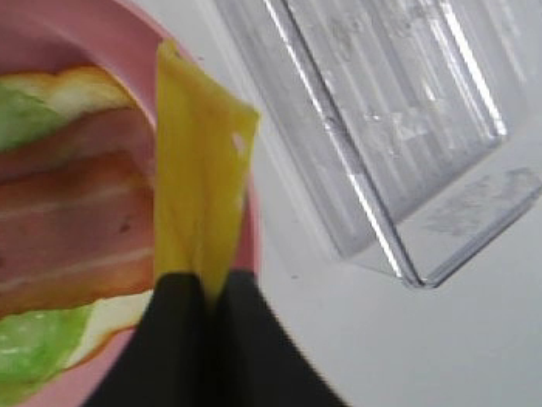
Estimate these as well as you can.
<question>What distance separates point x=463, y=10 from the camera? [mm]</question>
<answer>388 mm.</answer>
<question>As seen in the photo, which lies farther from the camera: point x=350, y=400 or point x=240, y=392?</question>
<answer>Point x=350, y=400.</answer>
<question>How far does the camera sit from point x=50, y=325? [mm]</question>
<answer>247 mm.</answer>
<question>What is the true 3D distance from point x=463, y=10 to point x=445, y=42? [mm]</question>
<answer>22 mm.</answer>
